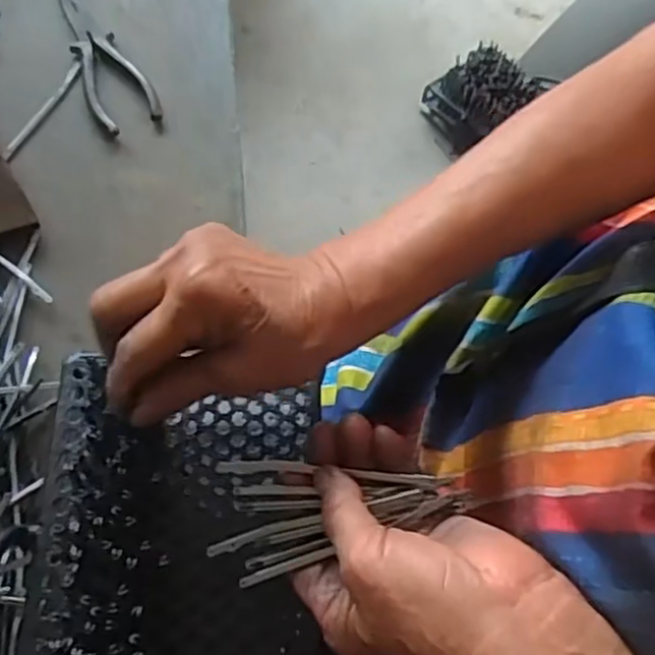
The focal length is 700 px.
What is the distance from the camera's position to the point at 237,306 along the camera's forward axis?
0.981 ft

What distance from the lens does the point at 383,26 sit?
4.121 ft

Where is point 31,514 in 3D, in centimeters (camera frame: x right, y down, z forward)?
(-18.3, 11.5, 43.6)

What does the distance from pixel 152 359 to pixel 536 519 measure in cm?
18.2

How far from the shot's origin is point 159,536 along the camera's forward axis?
0.364 m

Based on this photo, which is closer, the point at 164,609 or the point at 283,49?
the point at 164,609

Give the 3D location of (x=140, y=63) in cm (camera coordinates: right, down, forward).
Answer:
(-15.2, -21.5, 55.6)

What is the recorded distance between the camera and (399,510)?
1.117ft

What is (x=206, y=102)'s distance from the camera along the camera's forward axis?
54.9 centimetres

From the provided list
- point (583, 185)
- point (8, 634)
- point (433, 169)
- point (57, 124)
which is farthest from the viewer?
point (433, 169)

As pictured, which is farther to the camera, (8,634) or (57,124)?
(57,124)

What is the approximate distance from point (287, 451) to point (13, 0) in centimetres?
46.7

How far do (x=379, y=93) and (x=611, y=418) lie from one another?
40.52 inches

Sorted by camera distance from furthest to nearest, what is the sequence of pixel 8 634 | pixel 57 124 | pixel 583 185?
pixel 57 124 > pixel 8 634 > pixel 583 185

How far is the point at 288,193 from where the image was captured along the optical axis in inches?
44.78

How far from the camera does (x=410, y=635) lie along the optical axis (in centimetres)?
27.7

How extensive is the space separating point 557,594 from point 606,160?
7.61 inches

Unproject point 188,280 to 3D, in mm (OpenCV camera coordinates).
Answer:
(-58, -20, 292)

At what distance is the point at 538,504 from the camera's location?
318 mm

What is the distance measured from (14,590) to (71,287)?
0.198 metres

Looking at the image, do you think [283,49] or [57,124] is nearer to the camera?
[57,124]

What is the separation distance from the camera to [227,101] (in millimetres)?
551

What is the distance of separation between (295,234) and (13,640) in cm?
78.9
